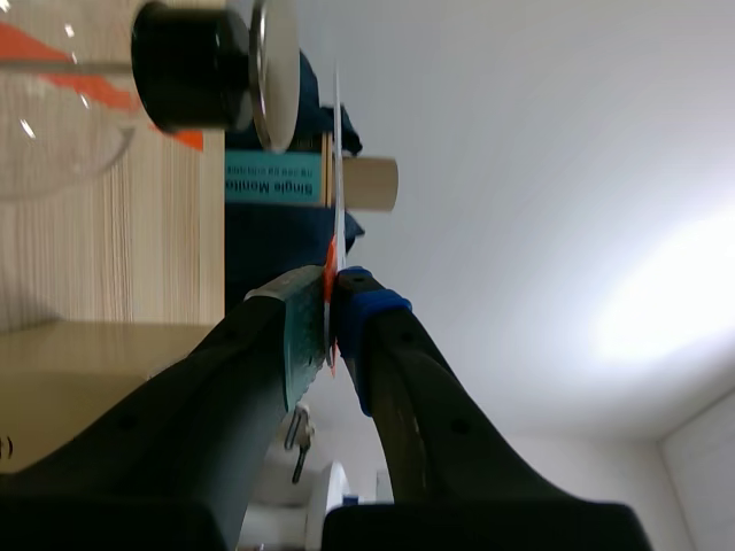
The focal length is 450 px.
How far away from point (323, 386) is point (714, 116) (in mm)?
1681

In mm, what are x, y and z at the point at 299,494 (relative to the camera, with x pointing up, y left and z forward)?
(-1111, 378, 2233)

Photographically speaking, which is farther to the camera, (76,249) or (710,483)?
(710,483)

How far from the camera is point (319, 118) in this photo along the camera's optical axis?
575 millimetres

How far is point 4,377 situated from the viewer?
16.3 cm

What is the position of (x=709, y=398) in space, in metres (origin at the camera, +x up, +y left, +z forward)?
(-0.524, -1.387, 1.835)

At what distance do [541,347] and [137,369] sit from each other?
167.0cm

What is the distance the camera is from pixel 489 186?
112.5cm

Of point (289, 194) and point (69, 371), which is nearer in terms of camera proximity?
point (69, 371)

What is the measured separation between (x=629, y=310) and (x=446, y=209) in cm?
75.1

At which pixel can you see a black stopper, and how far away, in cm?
[190, 63], 12.5 cm

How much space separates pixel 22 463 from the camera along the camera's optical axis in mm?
164

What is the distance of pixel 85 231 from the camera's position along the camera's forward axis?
0.273 metres

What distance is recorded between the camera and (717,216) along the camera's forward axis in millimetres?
1130

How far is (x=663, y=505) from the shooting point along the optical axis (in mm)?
2080

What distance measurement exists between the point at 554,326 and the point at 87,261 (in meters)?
1.519

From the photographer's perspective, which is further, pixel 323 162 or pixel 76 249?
pixel 323 162

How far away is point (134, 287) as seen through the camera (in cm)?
32.8
